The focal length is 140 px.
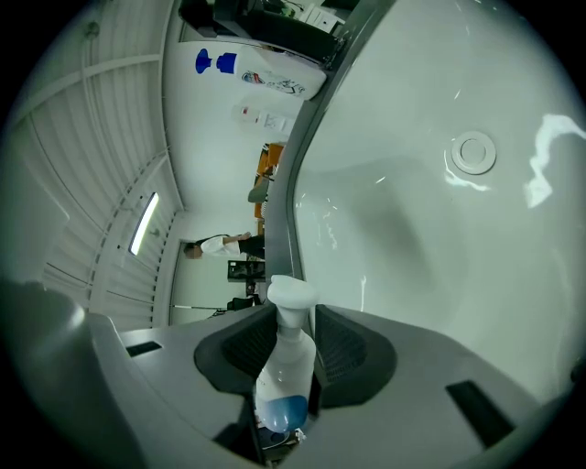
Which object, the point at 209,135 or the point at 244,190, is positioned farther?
the point at 244,190

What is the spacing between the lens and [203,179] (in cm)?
301.4

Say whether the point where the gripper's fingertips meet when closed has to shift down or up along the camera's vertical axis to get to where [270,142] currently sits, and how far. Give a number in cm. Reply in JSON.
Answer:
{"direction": "up", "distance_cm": 201.3}

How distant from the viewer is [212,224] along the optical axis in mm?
3767

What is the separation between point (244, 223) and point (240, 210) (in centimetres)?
44.4

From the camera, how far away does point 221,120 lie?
198.9cm

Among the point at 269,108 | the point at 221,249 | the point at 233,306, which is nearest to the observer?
the point at 221,249

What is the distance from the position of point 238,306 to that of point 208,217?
2.712 meters

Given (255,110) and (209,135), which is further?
(209,135)

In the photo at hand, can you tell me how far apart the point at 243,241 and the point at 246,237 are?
73 millimetres

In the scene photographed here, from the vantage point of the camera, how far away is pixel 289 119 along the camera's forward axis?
6.449 ft

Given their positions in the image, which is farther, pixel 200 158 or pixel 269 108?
pixel 200 158

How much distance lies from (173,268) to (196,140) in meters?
3.077

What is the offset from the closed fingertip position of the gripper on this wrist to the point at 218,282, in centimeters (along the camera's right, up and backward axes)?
(-201.5, -116.1, -315.9)

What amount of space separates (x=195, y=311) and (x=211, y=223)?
2.479 m

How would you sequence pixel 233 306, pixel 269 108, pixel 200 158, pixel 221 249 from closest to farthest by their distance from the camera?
pixel 221 249
pixel 269 108
pixel 200 158
pixel 233 306

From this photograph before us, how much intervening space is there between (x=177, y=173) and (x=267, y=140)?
2414 millimetres

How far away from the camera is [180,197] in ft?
10.731

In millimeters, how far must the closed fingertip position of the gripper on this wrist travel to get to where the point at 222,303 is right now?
3863

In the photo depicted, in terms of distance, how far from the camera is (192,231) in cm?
343.6

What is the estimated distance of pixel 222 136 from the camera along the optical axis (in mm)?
2254

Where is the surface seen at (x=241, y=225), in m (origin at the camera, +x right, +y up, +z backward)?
(-1.684, 0.320, -4.125)

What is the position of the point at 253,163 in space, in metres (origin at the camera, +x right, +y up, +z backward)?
(-0.984, 1.678, -2.925)

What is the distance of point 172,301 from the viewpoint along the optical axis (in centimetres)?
256.0

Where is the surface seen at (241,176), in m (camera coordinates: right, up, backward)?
(-1.346, 1.478, -3.153)

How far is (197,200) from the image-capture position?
11.446ft
